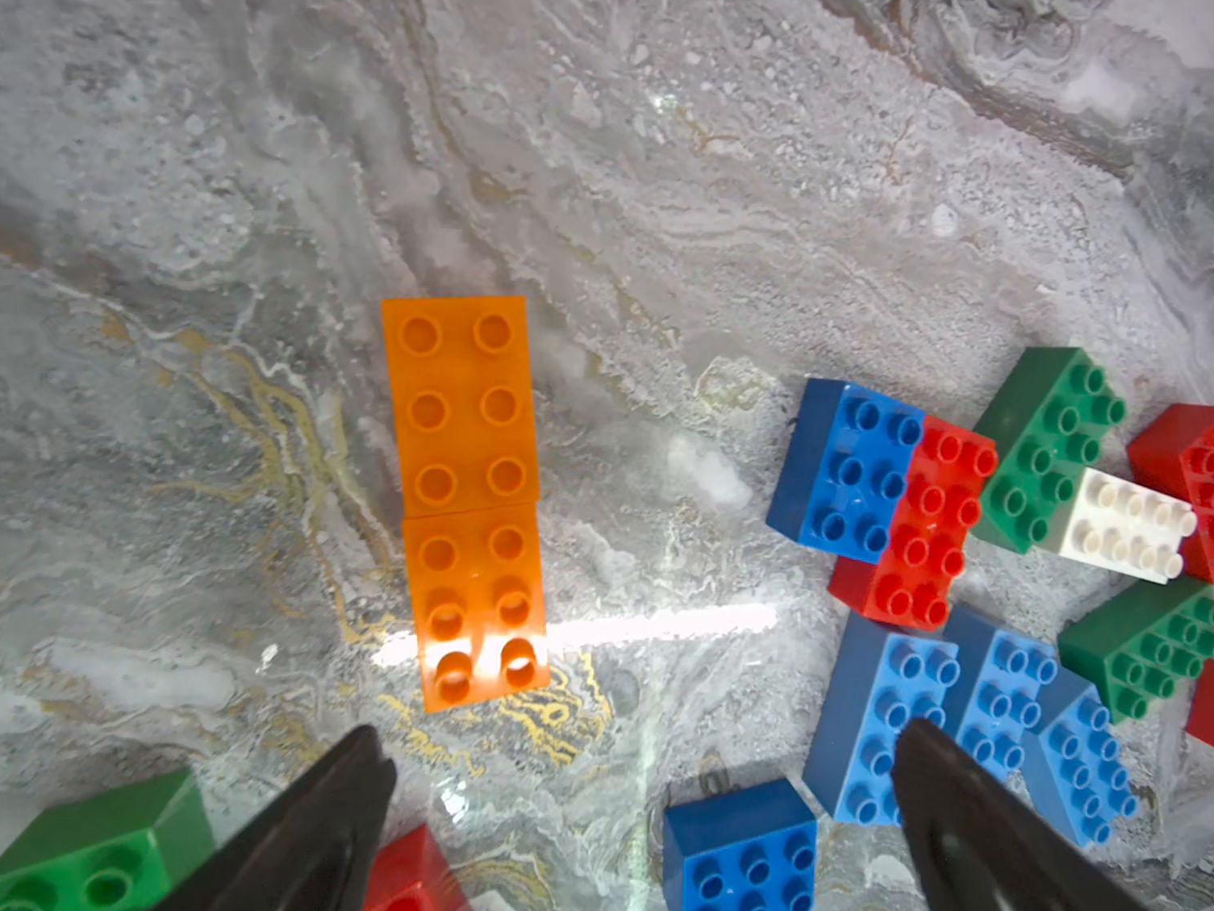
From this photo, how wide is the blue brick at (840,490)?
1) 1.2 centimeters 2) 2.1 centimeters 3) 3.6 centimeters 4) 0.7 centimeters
3
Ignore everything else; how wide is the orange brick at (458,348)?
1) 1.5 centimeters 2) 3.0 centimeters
2
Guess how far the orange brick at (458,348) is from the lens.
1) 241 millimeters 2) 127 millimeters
2
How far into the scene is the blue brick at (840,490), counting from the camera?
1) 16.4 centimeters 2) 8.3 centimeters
1
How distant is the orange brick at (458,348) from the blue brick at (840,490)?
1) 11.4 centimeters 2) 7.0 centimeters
1
